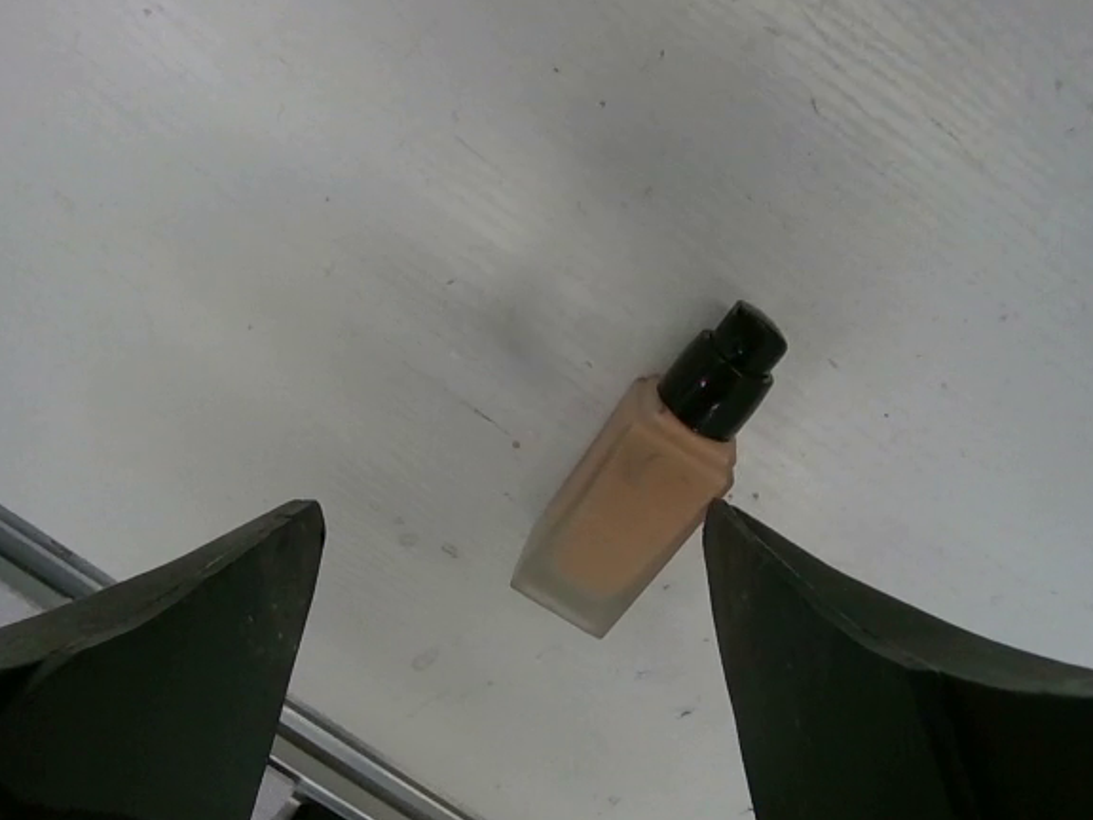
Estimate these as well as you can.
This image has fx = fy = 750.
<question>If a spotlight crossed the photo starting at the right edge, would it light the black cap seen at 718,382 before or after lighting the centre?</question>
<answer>before</answer>
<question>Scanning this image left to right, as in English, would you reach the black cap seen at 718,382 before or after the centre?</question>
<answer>after</answer>
